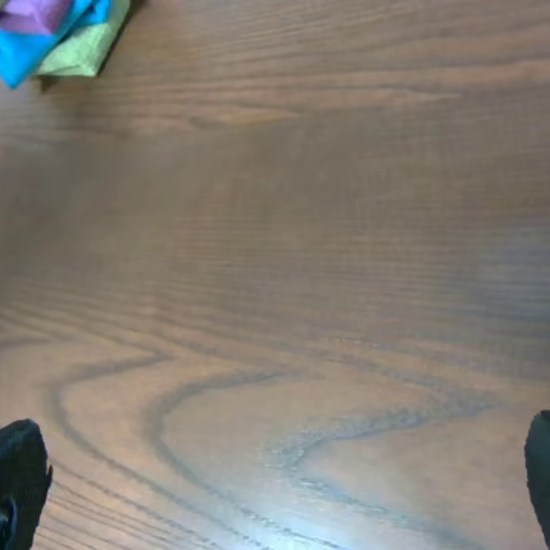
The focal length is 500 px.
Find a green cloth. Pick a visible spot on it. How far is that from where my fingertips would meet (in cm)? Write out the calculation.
Where the fingertips would meet: at (274, 454), depth ~ 9.5 cm
Green cloth: at (74, 60), depth ~ 47.8 cm
Forward = object depth - fingertip depth = 47.8 - 9.5 = 38.3 cm
Right of the fingertips ~ -19.5 cm
Down from the fingertips ~ -24.1 cm
Straight-line distance = sqrt(forward**2 + right**2 + down**2) = sqrt(38.3**2 + (-19.5)**2 + (-24.1)**2) = 49.3 cm
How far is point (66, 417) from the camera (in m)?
0.34
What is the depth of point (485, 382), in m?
0.23
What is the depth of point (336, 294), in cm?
28.5
